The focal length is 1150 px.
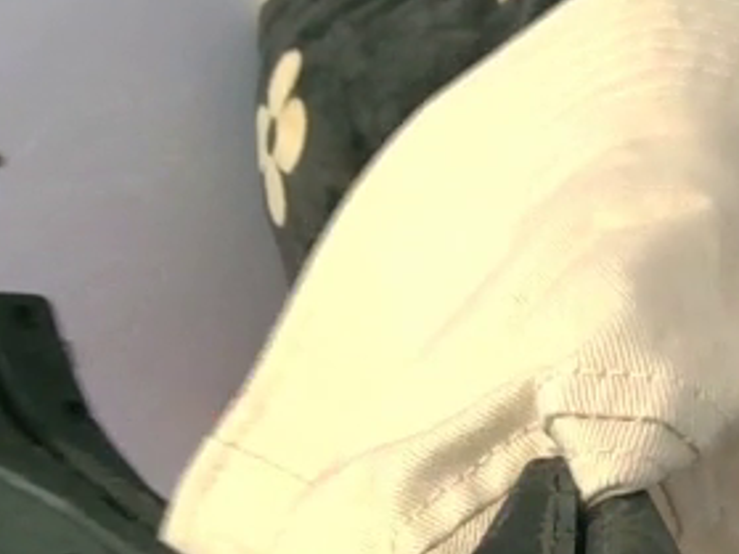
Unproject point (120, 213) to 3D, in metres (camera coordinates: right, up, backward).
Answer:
(-0.171, 0.044, -0.879)

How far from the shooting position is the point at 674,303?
0.15 meters

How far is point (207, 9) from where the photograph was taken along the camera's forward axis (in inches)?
34.54

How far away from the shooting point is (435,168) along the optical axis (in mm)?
211

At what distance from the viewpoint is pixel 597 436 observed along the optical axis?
0.434 ft

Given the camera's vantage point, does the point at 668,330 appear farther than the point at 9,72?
No

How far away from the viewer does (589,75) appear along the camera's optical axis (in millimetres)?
195

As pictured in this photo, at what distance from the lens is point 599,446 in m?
0.13

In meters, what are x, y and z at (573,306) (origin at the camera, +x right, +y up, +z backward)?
(0.027, -0.004, -0.150)

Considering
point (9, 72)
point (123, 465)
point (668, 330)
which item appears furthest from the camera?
point (9, 72)

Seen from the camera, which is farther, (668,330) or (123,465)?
(123,465)

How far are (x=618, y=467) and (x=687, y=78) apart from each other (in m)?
0.08

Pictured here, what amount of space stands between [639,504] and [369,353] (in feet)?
0.31

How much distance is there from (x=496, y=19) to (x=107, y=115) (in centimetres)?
33.1

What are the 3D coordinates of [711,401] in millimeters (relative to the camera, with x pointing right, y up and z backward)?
(41, -15, -133)

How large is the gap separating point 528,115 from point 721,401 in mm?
78

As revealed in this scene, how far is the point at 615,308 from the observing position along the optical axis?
146 mm

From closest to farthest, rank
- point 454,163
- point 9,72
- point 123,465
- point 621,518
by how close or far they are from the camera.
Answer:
point 621,518 → point 454,163 → point 123,465 → point 9,72

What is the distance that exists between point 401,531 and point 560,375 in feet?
0.10

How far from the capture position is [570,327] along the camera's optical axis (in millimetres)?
147

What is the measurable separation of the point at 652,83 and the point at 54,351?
0.18m

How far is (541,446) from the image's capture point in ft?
0.46
